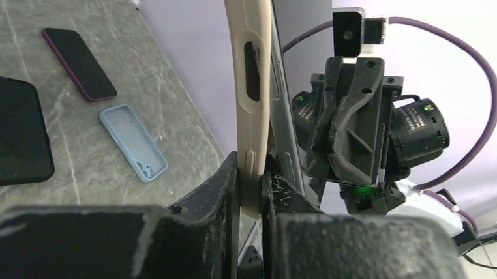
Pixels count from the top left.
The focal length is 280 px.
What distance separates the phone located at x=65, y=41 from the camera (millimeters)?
498 millimeters.

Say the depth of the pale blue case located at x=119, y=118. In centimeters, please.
52.5 centimeters.

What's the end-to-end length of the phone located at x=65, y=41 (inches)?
5.9 inches.

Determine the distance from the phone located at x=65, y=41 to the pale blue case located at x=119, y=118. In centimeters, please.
16.3 centimeters.

